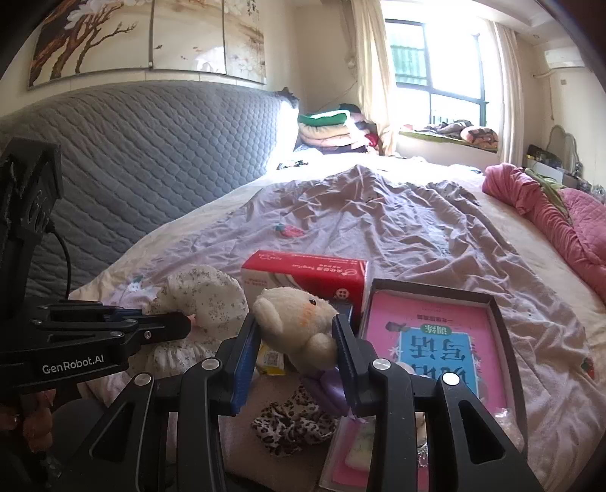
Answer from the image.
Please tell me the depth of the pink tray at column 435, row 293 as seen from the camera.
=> Approx. 32.9 cm
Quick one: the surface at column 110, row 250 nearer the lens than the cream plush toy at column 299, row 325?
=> No
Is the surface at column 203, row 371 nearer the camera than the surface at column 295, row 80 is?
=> Yes
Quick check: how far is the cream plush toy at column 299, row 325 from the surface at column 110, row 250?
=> Approx. 66.2 cm
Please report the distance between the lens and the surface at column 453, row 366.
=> Approx. 23.2 cm
